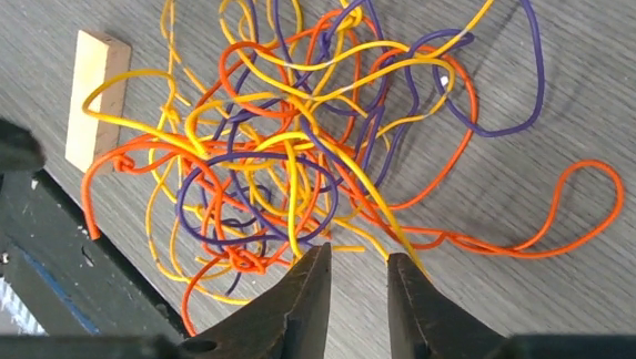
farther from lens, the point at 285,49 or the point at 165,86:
The point at 165,86.
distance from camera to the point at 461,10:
6.5 in.
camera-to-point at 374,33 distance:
7.2 in.
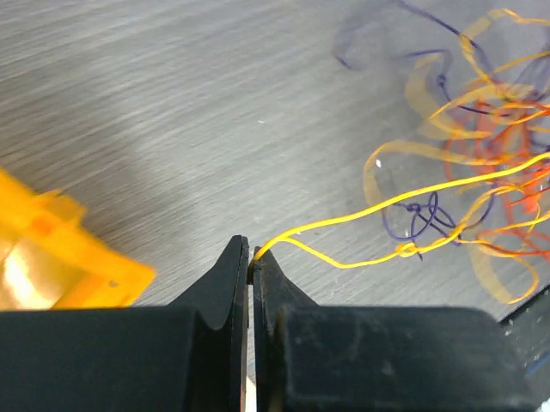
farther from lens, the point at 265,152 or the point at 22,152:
The point at 265,152.
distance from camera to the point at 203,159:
8.9 in.
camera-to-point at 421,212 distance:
11.8 in.
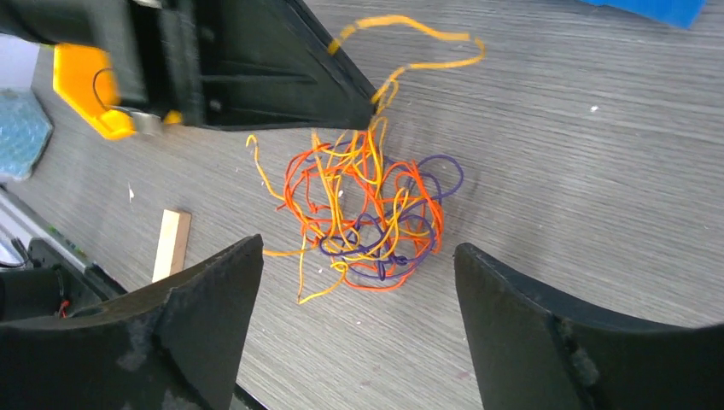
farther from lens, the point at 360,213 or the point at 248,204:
The point at 248,204.
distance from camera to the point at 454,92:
9.8 in.
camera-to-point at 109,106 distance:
15.2 in.
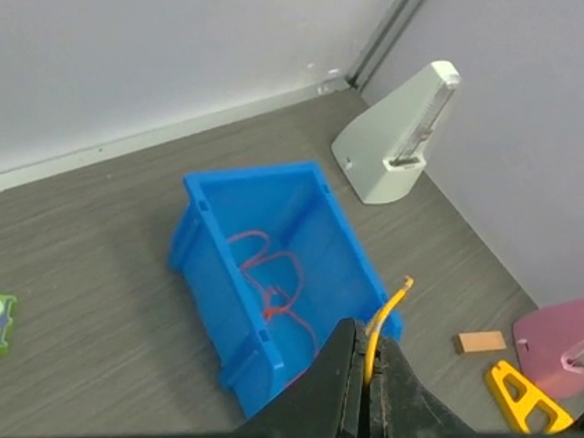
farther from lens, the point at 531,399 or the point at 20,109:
The point at 531,399.
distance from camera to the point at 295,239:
27.4 in.
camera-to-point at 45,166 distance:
26.1 in.
